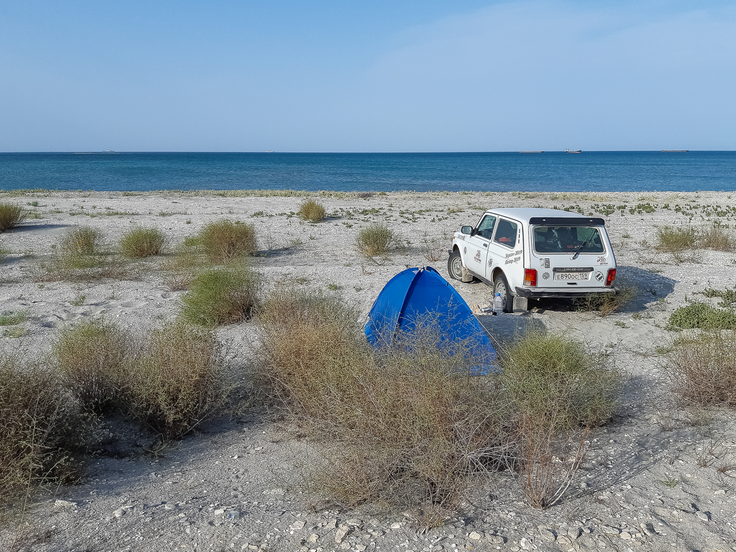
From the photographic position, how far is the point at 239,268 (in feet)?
28.8

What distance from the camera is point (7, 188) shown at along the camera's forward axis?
43949 mm

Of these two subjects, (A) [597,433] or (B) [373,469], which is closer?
(B) [373,469]

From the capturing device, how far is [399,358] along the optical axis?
4705 millimetres

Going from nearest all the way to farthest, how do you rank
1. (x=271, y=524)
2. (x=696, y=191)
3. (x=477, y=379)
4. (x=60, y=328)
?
(x=271, y=524) < (x=477, y=379) < (x=60, y=328) < (x=696, y=191)

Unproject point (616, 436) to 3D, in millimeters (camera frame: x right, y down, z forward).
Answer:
(2270, 1466, 4922)

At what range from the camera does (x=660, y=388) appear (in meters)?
5.93

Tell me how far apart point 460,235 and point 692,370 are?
5830mm

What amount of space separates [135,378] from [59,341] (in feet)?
4.80

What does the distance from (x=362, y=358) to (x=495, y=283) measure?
4865 millimetres

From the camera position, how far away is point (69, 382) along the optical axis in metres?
5.30

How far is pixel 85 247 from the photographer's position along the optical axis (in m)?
13.3

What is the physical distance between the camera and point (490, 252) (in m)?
9.49

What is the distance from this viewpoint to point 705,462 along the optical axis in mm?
4353

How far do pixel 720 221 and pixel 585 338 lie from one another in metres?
16.7

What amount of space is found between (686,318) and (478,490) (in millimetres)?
5779

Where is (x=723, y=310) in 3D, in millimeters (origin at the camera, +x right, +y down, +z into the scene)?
(5542, 540, 8400)

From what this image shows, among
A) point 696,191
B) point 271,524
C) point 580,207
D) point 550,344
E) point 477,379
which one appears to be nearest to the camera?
point 271,524

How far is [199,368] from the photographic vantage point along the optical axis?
514 centimetres

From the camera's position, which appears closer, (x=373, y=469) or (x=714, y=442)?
(x=373, y=469)

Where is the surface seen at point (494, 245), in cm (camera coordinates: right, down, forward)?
(219, -53, 940)

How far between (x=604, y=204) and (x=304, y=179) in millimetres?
39334

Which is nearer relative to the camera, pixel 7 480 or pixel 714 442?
pixel 7 480
